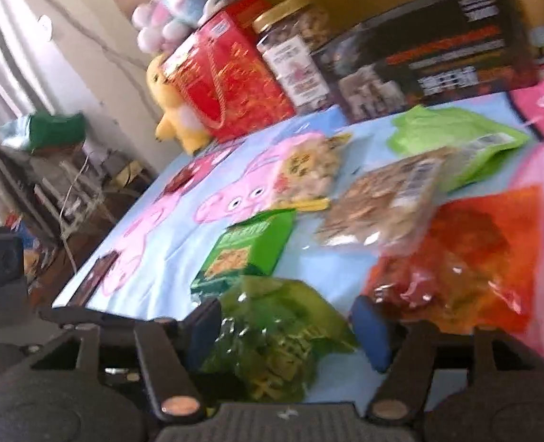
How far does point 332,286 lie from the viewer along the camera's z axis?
187mm

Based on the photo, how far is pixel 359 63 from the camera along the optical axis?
0.287 m

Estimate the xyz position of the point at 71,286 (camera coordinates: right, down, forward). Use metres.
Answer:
(-0.374, 0.121, 0.573)

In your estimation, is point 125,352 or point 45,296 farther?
point 45,296

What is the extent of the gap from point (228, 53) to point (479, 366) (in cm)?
51.6

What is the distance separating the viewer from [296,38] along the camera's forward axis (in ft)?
1.327

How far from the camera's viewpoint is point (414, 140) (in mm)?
233

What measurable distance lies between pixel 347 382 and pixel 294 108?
0.435 meters

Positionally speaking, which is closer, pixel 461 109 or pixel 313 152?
pixel 461 109

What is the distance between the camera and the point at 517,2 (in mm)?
175

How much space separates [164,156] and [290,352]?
2.800ft

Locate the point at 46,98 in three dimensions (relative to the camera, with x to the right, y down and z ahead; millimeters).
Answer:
(-758, -407, 953)

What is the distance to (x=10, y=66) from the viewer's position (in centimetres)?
86.2

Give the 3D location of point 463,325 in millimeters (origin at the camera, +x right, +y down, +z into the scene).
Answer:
(74, 41, 118)

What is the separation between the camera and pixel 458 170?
0.555 feet

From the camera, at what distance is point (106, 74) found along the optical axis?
0.801m

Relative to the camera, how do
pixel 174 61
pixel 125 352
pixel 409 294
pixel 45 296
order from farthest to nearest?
1. pixel 45 296
2. pixel 174 61
3. pixel 409 294
4. pixel 125 352

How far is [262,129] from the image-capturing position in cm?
56.0

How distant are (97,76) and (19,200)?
37.7 cm

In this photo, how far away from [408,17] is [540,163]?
6.15 inches

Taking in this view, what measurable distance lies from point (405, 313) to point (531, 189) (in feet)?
0.269

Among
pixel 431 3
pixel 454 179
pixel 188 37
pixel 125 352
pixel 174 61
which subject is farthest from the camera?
pixel 174 61

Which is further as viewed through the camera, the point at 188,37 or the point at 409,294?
the point at 188,37
